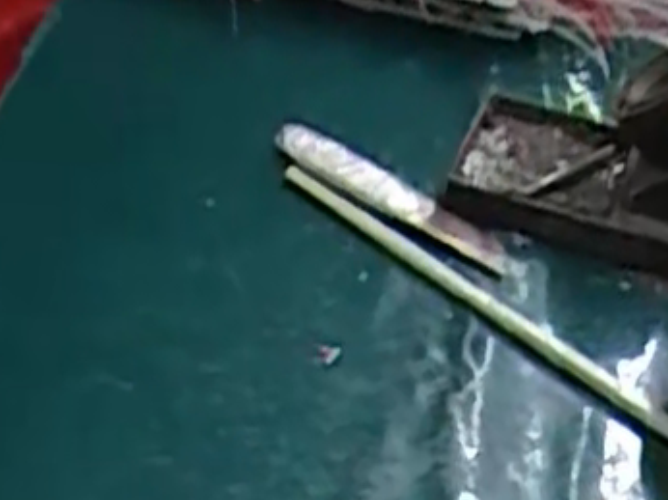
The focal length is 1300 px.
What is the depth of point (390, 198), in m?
0.48
